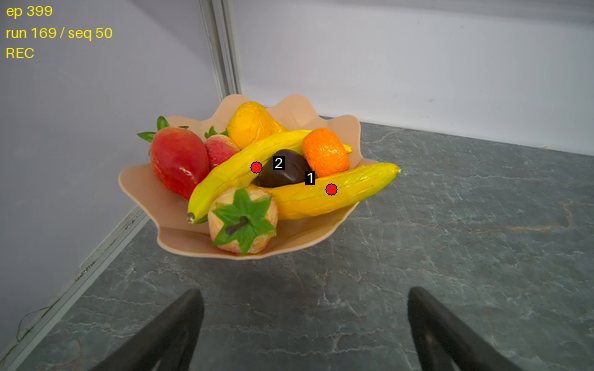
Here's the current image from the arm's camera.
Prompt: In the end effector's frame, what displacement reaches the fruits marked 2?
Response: 4.5 cm to the left, 0.1 cm up and 14.5 cm forward

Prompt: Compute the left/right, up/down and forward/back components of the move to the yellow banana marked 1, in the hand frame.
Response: 2.7 cm to the right, 0.5 cm up and 8.9 cm forward

